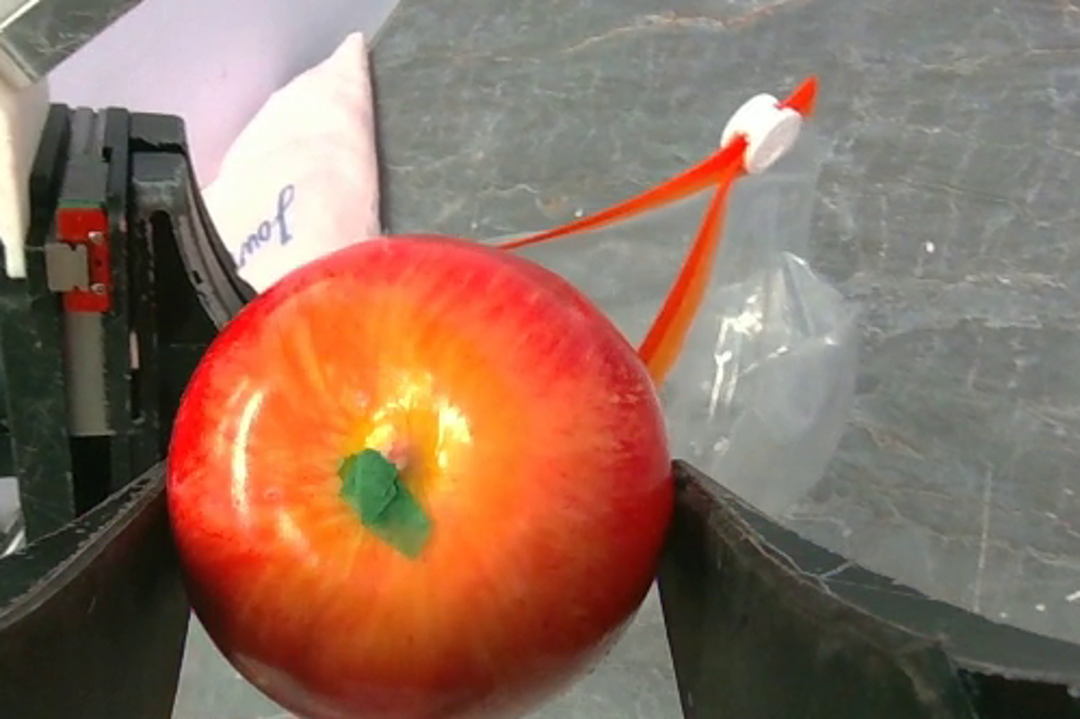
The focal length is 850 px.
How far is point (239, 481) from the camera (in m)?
0.11
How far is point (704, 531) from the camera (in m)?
0.12
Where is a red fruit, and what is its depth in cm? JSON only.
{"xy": [423, 453], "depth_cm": 10.3}
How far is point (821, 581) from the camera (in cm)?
9.0
